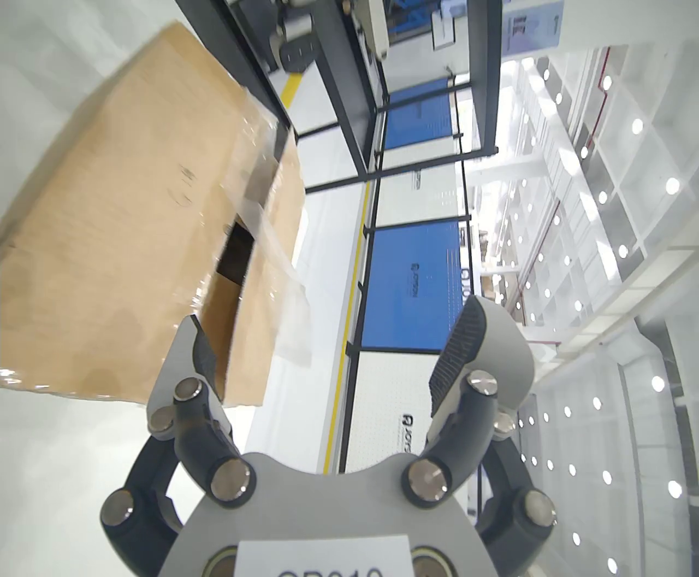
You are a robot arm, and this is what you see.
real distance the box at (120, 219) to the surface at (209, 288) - 8.2 centimetres
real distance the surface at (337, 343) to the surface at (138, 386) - 212.1 centimetres
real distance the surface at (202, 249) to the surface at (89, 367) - 11.1 centimetres
